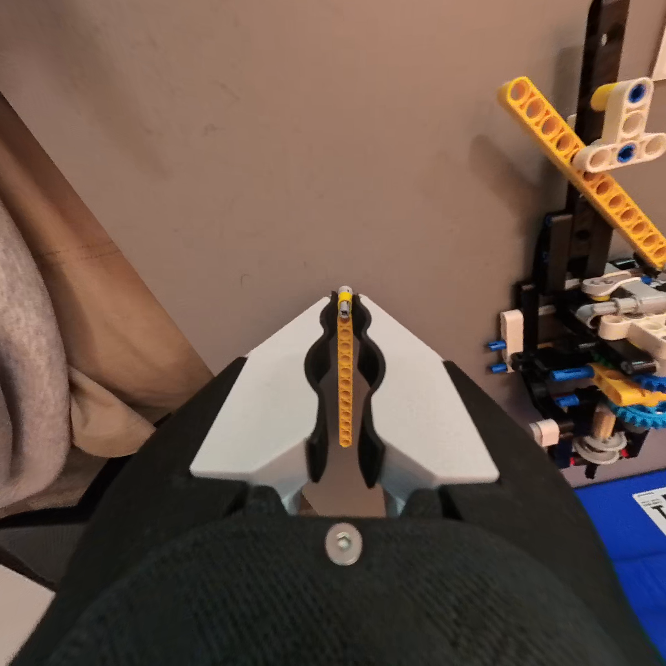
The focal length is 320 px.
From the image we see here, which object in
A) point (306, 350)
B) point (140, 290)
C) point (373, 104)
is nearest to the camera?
point (306, 350)

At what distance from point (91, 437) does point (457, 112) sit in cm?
28.6

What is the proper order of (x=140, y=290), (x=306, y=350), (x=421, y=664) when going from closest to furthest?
(x=421, y=664)
(x=306, y=350)
(x=140, y=290)

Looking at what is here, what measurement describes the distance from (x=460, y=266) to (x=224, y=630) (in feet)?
0.502

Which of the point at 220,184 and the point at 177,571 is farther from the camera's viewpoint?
the point at 220,184

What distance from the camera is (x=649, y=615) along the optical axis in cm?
16.9

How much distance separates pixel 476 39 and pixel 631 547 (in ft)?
0.956

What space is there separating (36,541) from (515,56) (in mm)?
460

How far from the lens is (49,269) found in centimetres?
17.8

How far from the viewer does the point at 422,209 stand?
140mm

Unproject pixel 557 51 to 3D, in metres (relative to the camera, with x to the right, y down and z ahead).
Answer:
(0.082, -0.102, 0.108)

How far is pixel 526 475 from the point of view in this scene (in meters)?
0.063

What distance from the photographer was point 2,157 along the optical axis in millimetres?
156

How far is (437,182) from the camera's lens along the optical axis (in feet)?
0.439

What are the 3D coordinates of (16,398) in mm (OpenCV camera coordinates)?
(-182, 38, 192)

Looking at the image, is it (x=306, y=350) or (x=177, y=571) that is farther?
(x=306, y=350)

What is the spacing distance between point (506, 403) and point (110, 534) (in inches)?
8.11

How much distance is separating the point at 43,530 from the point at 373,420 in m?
0.353

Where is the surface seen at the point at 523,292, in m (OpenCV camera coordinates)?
(0.094, -0.020, 0.150)

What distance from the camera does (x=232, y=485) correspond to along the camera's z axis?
0.064 m

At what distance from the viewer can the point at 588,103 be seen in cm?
10.4

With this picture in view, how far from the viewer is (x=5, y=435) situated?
0.636 feet
